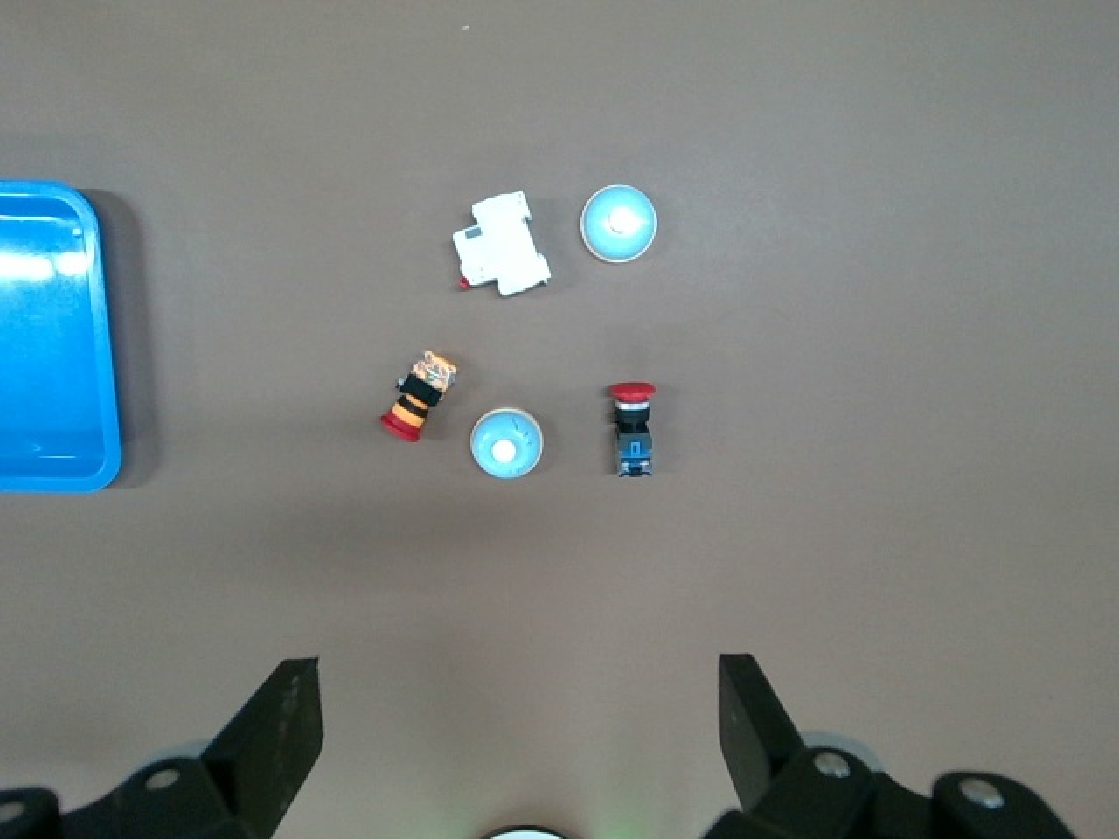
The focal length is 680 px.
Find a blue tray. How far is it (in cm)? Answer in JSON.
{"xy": [60, 427], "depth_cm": 61.0}
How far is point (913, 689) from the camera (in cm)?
65.3
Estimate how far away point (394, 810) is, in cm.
68.2
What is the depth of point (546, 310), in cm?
59.2
